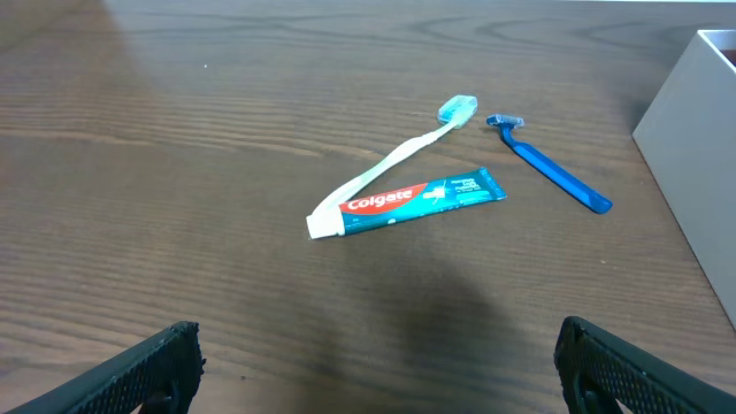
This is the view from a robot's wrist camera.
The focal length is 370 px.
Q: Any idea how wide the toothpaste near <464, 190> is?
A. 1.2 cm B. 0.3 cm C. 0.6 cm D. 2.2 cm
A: D
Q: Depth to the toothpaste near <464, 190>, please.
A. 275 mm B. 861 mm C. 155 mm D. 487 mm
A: A
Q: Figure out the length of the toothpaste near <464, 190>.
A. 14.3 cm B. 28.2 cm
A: A
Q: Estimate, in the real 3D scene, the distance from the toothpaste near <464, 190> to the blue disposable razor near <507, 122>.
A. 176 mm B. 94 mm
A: B
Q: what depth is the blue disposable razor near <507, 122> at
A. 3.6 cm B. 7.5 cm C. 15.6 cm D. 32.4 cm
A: D
